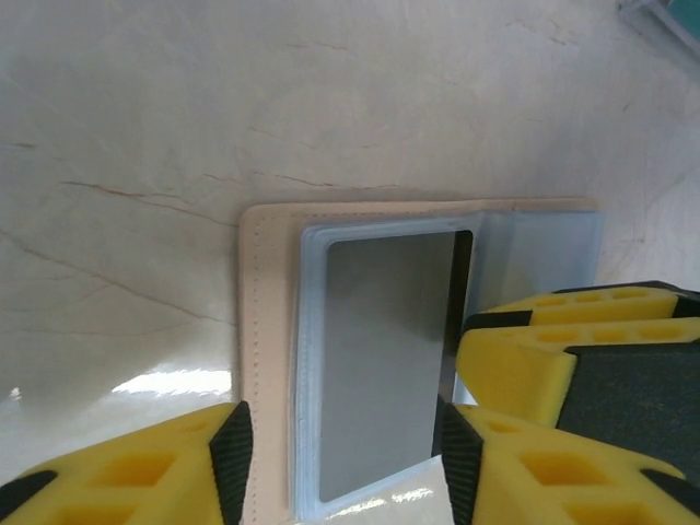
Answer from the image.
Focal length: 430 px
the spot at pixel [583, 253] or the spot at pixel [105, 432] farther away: spot at pixel [583, 253]
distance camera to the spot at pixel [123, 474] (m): 0.069
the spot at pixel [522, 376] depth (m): 0.113
